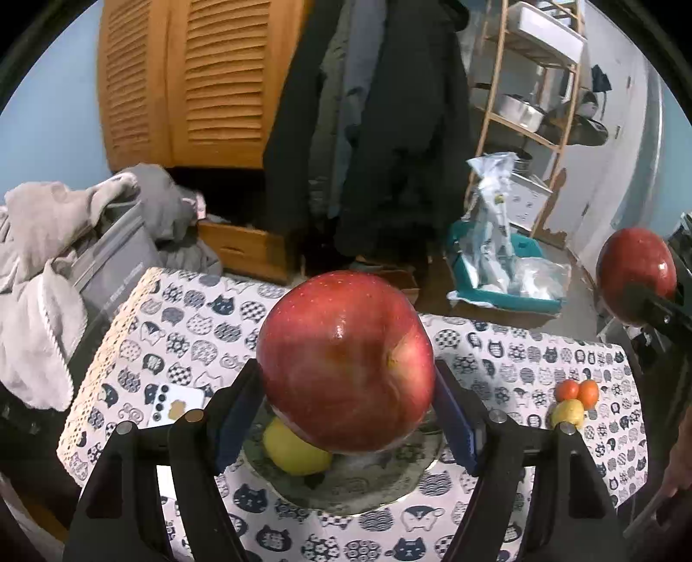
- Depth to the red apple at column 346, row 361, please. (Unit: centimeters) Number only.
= 7.5
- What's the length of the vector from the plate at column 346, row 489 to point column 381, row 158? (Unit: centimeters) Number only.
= 52.3
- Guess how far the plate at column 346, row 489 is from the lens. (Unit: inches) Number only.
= 9.9
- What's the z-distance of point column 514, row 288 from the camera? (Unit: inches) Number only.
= 22.7
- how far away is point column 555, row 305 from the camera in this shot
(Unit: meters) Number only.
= 0.541
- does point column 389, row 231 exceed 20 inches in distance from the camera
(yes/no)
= yes
